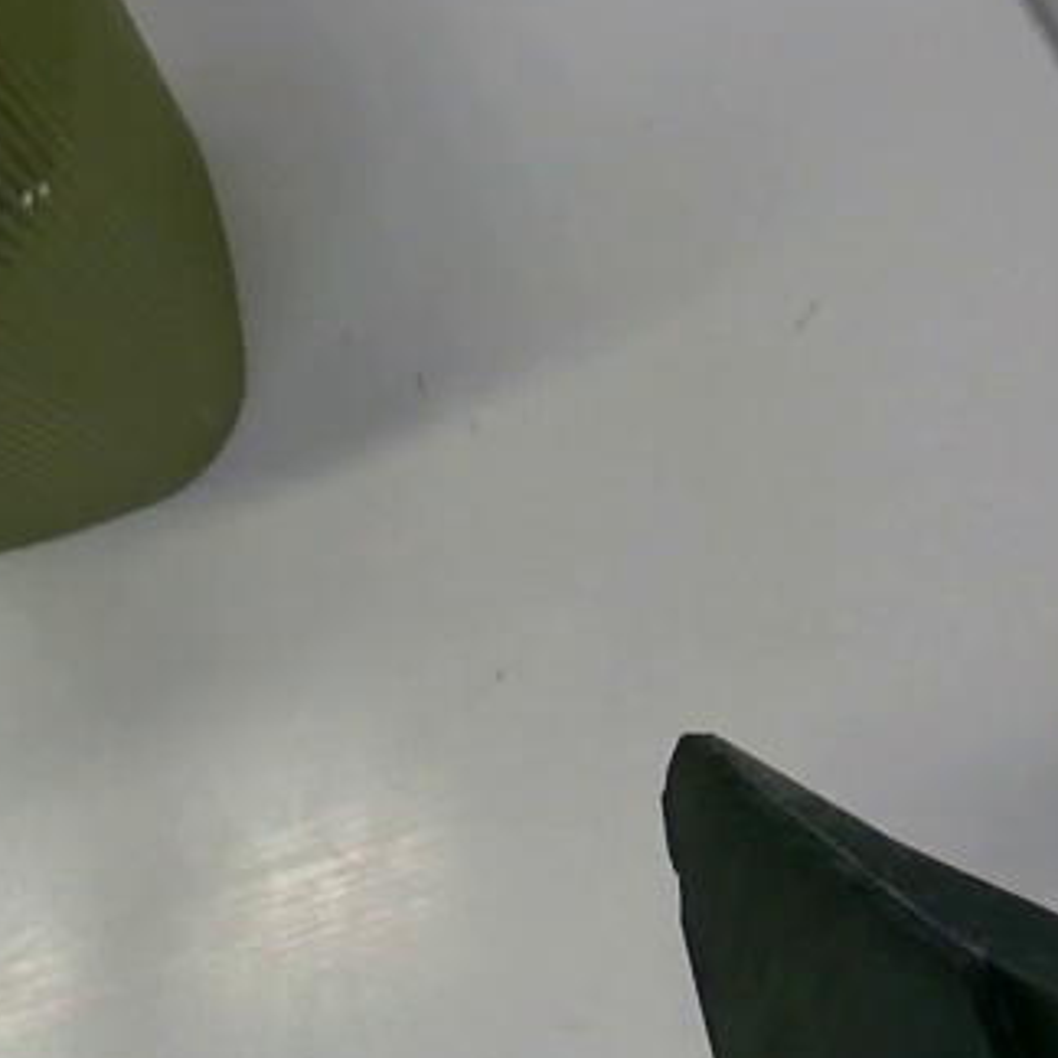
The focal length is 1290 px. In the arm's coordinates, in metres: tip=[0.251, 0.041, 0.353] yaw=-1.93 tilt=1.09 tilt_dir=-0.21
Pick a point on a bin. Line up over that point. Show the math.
Bin: at (4, 380)
Going straight down, the gripper lands at: (592, 828)
Gap right in the picture ≈ -0.149 m
Gap up in the picture ≈ 0.126 m
Picture right, in the arm's axes = (cos(yaw), sin(yaw)) = (cos(-1.93), sin(-1.93)) = (-0.352, -0.936)
Picture up, in the arm's axes = (-sin(yaw), cos(yaw)) = (0.936, -0.352)
Move = gap right × picture right + gap up × picture up = -0.149 × (-0.352, -0.936) + 0.126 × (0.936, -0.352) = (0.170, 0.095) m
Goal = tip + move = (0.251, 0.041) + (0.170, 0.095) = (0.421, 0.136) m
Distance to move = √(0.170² + 0.095²) = 0.195 m
Lined up already (within 0.02 m)? 0.195 ≥ 0.02, so no
